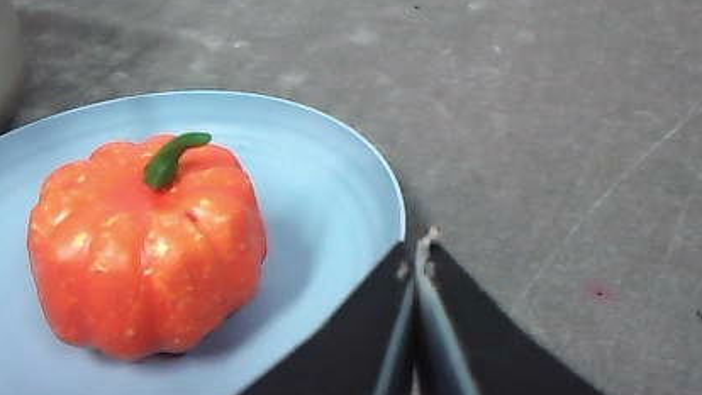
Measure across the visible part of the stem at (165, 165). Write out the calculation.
True size ~ 2.3 cm
Endpoints: (148, 185), (196, 133)
Size in pixels = sqrt((196 - 148)**2 + (185 - 133)**2) = 71 px
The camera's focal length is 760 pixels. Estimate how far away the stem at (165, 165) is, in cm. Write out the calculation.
Depth = focal length * true size / size in pixels = 760 * 2.3 / 71 = 24.6 cm
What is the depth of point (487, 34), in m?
0.479
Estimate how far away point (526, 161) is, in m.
0.367
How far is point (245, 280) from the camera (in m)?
0.260
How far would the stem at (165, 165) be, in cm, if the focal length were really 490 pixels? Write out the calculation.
Depth = focal length * true size / size in pixels = 490 * 2.3 / 71 = 15.9 cm
